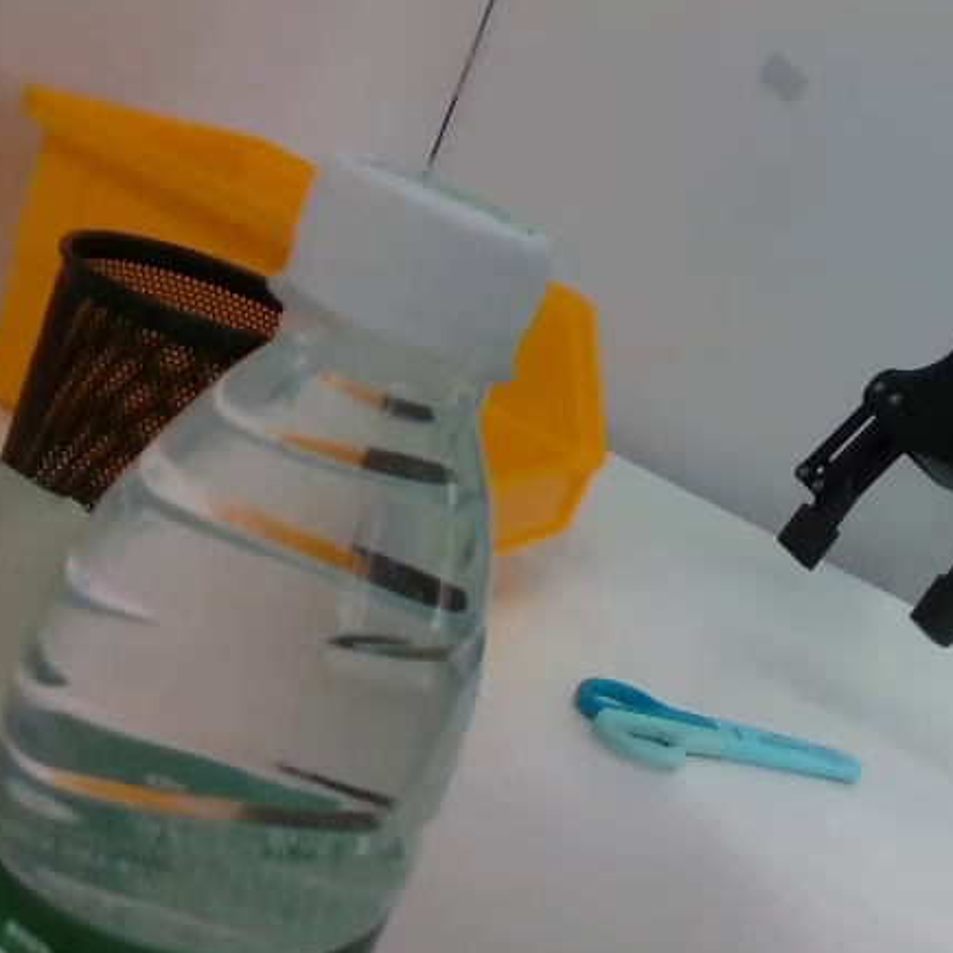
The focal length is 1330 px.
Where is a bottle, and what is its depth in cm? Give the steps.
Pixel: (272, 673)
Edges: (85, 526), (476, 694)
Size in pixels = sqrt((476 - 85)^2 + (694 - 526)^2) = 426 px
Physical size ≈ 5.4 cm
Distance = focal length * physical size / size in pixels = 1330 * 5.4 / 426 = 16.9 cm
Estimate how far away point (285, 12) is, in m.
0.679
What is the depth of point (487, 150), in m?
0.888
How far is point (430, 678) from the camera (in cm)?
17.2
